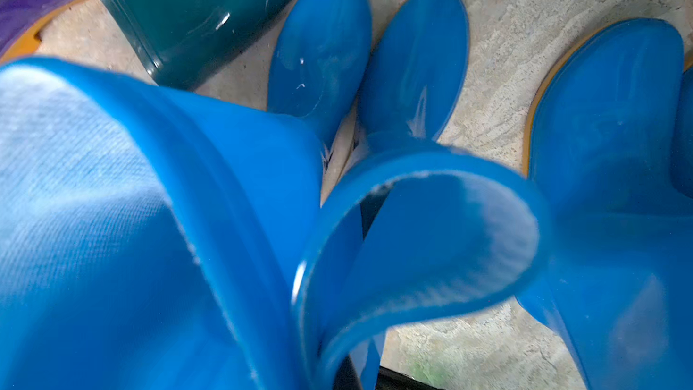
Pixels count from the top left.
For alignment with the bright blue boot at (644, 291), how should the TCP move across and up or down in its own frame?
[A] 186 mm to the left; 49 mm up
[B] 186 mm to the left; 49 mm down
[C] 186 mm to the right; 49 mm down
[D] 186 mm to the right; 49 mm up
C
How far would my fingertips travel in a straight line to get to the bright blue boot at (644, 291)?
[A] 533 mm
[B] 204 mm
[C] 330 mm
B
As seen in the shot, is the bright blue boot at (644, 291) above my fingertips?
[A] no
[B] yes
B
